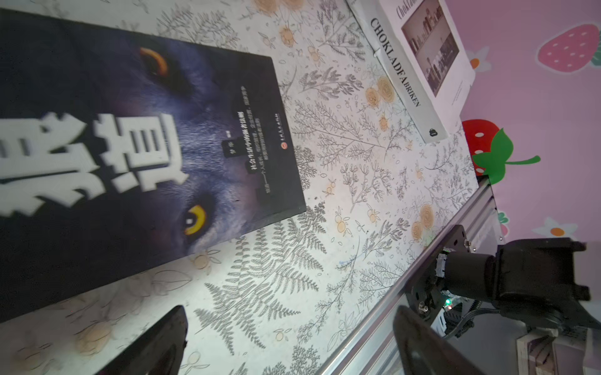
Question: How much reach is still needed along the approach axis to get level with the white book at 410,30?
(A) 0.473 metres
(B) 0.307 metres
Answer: (B)

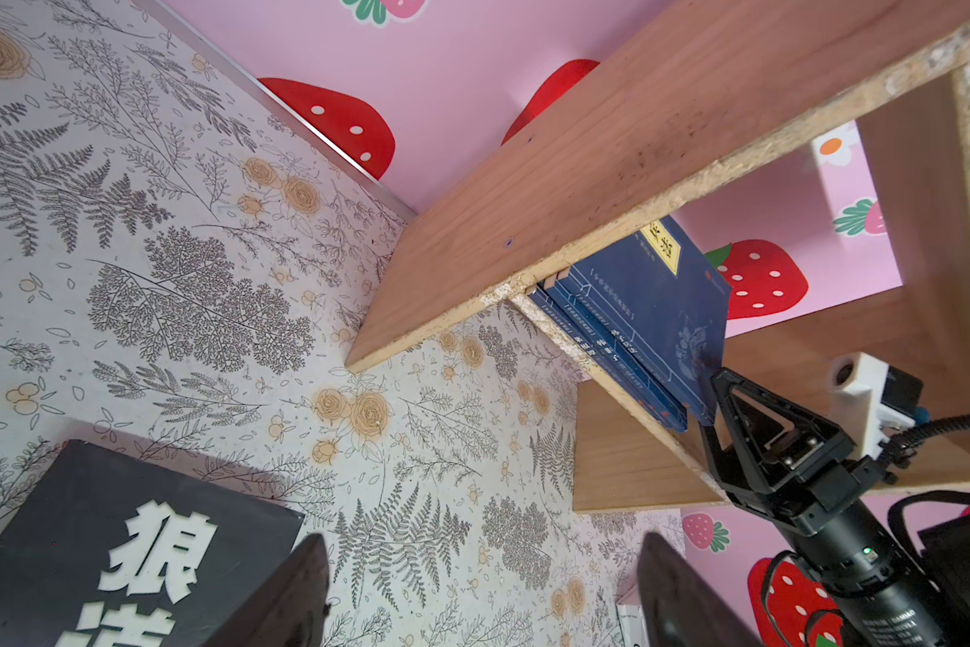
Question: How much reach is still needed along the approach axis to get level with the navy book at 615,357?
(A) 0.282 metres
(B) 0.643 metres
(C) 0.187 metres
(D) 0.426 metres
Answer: (C)

